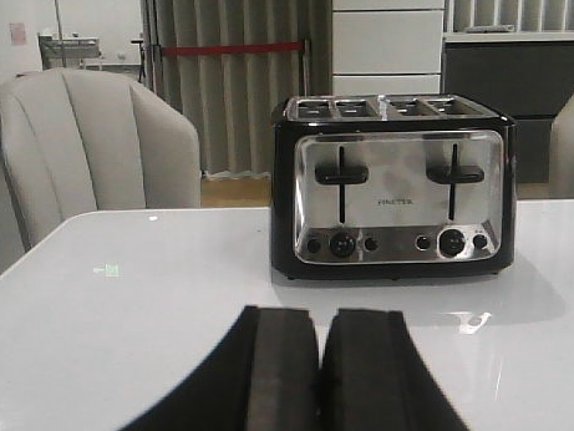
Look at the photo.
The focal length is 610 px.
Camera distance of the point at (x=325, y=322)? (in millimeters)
575 mm
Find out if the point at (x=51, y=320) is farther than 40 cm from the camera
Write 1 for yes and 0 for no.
1
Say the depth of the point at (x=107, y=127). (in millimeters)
1547 mm
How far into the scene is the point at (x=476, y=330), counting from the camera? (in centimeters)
54.5 cm
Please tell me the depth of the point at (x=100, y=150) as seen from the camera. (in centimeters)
154.3 cm
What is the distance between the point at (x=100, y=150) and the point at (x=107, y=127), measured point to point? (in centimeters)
5.9 cm
